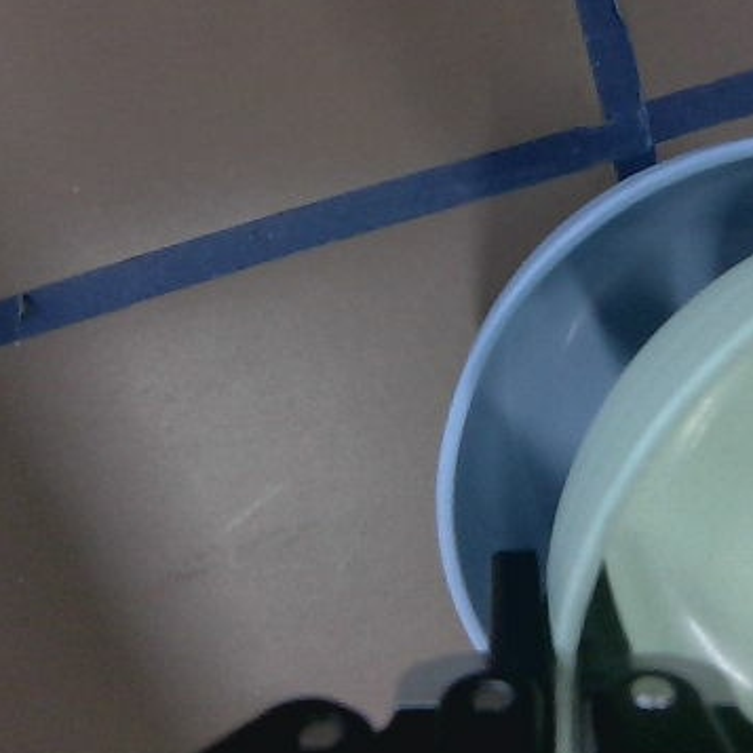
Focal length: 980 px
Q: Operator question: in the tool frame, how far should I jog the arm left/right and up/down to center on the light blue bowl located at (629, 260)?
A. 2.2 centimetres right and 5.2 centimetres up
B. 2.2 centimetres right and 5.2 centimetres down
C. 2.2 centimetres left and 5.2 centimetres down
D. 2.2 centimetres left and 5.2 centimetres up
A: A
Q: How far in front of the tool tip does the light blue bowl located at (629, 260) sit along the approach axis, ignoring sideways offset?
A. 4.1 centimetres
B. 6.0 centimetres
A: B
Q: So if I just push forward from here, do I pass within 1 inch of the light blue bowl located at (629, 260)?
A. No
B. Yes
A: A
